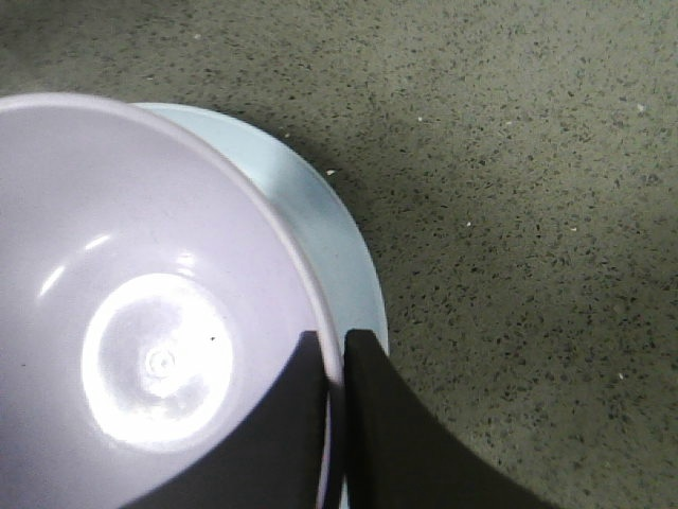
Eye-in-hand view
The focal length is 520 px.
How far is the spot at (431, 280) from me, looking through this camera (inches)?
approx. 9.6 inches
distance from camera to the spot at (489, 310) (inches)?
approx. 9.3 inches
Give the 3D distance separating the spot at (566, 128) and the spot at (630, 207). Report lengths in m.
approx. 0.049 metres
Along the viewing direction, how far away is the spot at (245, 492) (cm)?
approx. 6.0 centimetres
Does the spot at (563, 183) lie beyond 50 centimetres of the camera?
no
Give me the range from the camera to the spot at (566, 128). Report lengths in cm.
approx. 26.5 centimetres
